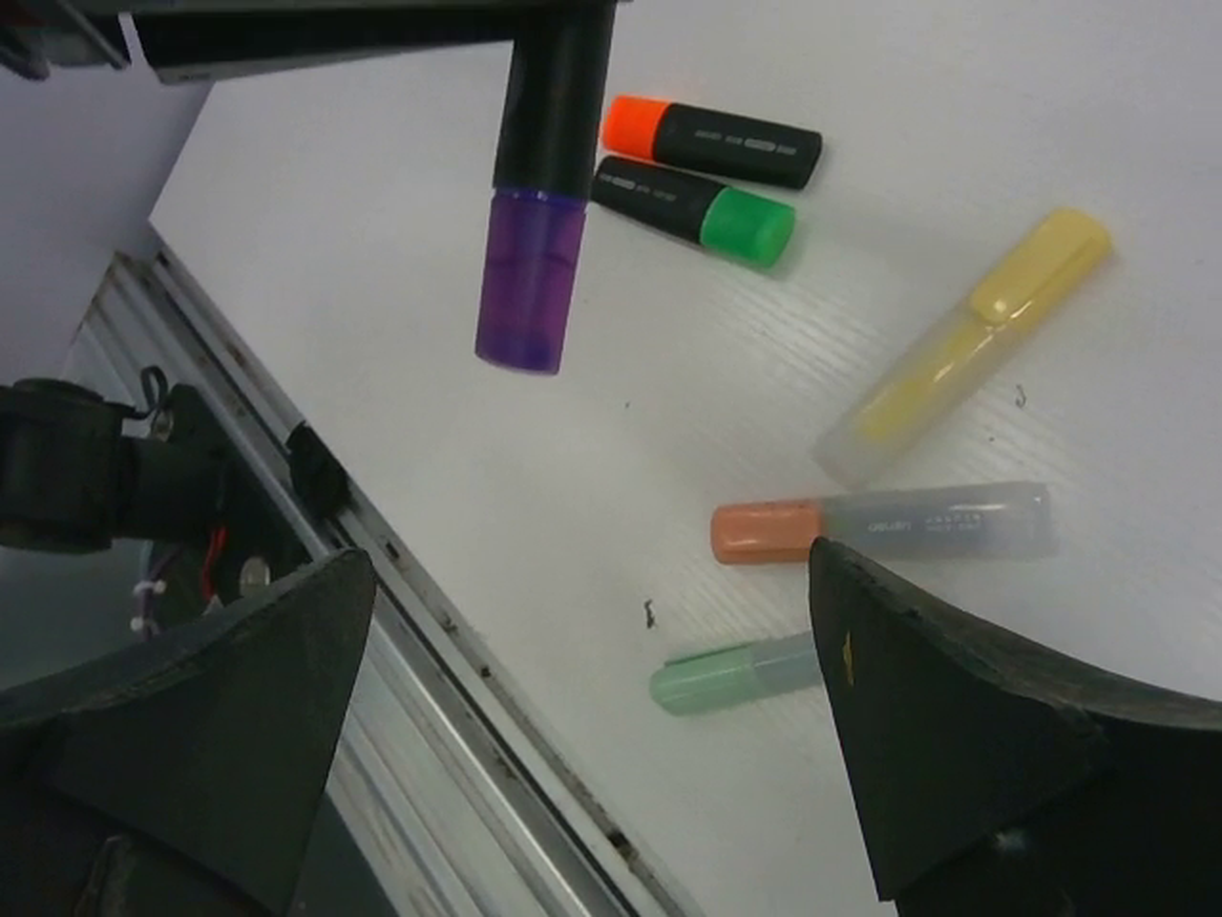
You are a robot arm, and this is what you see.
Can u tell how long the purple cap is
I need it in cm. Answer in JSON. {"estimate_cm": 3.1}
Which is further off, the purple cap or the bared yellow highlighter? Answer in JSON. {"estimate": "bared yellow highlighter"}
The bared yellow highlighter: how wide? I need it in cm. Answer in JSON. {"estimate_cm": 2.5}
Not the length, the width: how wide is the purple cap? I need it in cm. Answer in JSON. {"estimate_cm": 1.5}
